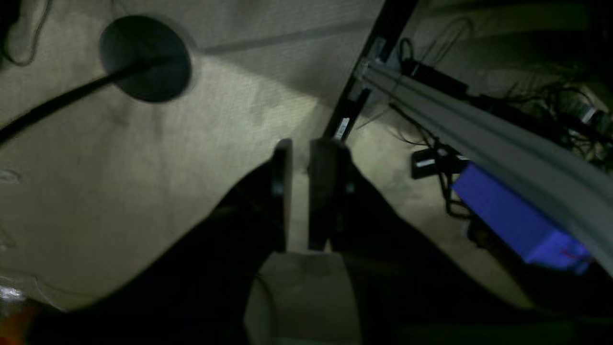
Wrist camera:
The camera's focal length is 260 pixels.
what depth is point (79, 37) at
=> roughly 34.8 centimeters
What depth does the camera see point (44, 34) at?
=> roughly 34.3 centimeters
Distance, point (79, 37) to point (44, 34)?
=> roughly 4.4 centimeters
